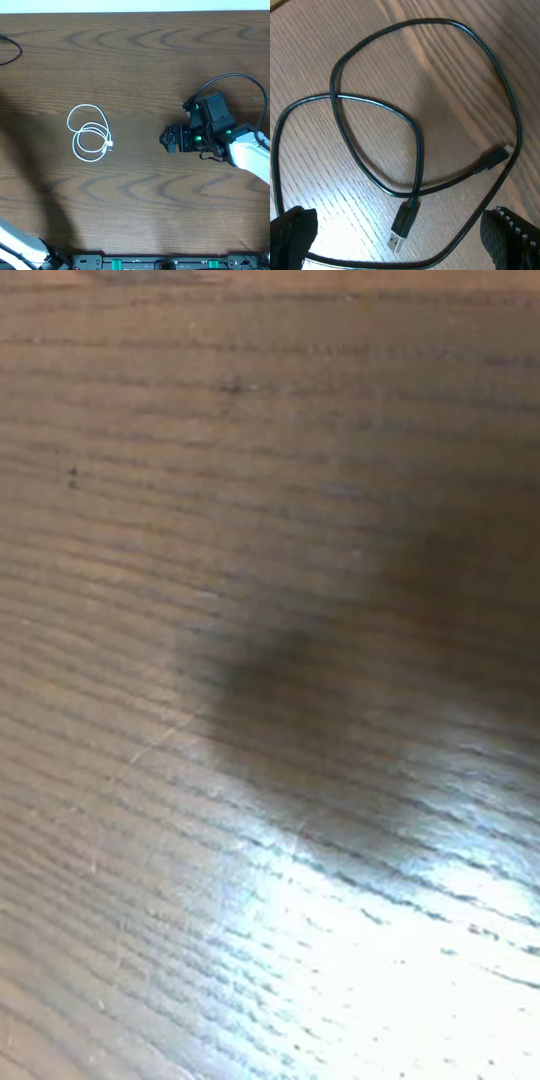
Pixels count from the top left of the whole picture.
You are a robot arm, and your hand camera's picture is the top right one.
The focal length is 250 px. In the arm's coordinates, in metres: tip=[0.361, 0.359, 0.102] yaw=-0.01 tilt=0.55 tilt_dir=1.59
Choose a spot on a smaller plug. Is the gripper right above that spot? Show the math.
Smaller plug: at (497, 156)
Where the gripper would land: (400, 187)
Gap right in the image ≈ 0.080 m
Gap up in the image ≈ 0.026 m
Image right, in the arm's axes = (cos(yaw), sin(yaw)) = (cos(-0.01), sin(-0.01)) = (1.000, -0.010)
Image up, in the arm's axes = (-sin(yaw), cos(yaw)) = (0.010, 1.000)
Move = gap right * image right + gap up * image up = 0.080 * (1.000, -0.010) + 0.026 * (0.010, 1.000) = (0.080, 0.025) m
Target = tip + move = (0.361, 0.359) + (0.080, 0.025) = (0.441, 0.384) m
Distance to move = sqrt(0.080^2 + 0.025^2) = 0.084 m
Lined up (within 0.02 m)? 0.084 >= 0.02, so no
